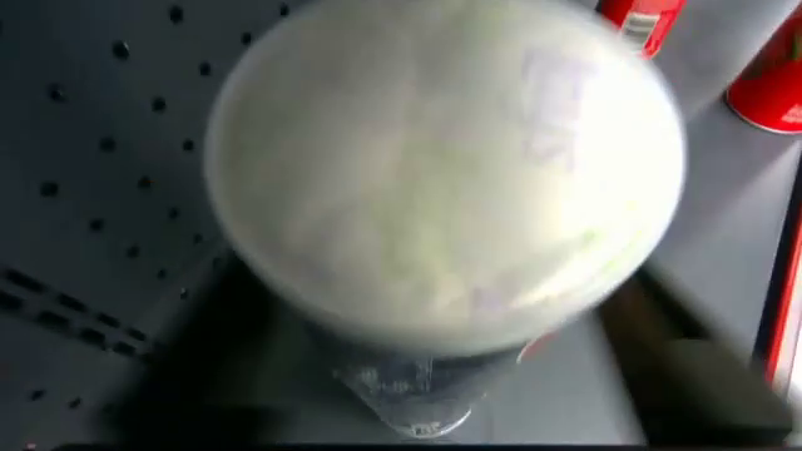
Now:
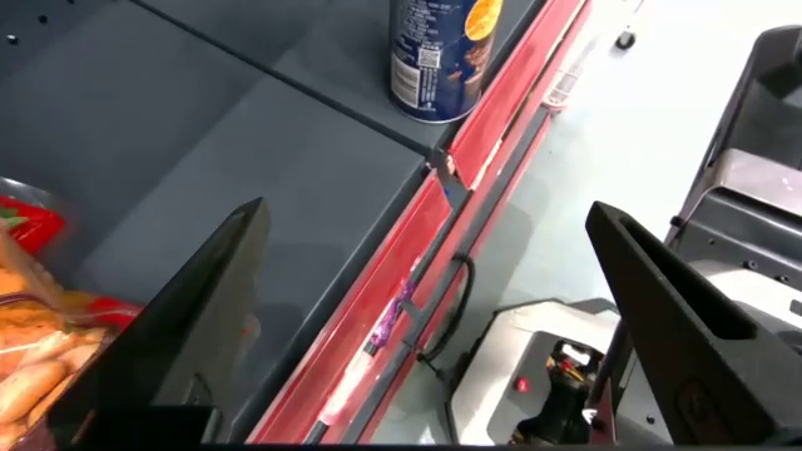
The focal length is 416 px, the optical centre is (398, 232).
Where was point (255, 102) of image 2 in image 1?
out of view
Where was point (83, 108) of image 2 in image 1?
out of view
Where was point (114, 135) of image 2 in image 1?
out of view
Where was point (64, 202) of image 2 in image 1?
out of view
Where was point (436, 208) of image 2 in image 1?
out of view
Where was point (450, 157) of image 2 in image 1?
out of view
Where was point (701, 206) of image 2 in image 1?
out of view
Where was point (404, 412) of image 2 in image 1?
out of view
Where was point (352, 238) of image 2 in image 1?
out of view
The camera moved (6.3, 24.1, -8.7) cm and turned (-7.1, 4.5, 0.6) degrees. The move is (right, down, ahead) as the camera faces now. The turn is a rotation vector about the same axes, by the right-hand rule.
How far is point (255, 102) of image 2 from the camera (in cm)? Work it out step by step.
In image 1: out of view, so can't triangulate
Estimated depth ≈ 29.1 cm
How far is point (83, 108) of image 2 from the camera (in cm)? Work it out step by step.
In image 1: out of view, so can't triangulate
Estimated depth ≈ 28.6 cm
